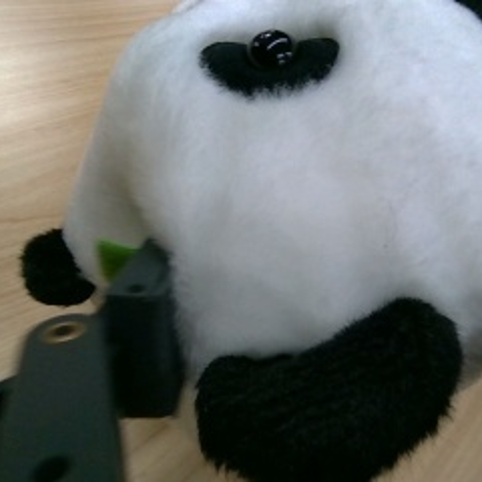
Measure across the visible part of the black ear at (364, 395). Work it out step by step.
True size ≈ 4.2 cm
Endpoints: (202, 449), (461, 364)
Size in the image = √((461 − 202)² + (449 − 364)²) = 273 px
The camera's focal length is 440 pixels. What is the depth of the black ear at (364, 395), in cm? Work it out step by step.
Distance from the camera = focal length × true size / size in the image = 440 × 4.2 / 273 = 6.8 cm
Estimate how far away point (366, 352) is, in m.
0.066
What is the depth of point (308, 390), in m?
0.065
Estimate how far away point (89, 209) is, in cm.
9.5
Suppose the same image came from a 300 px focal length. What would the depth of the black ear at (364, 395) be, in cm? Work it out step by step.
Distance from the camera = focal length × true size / size in the image = 300 × 4.2 / 273 = 4.6 cm
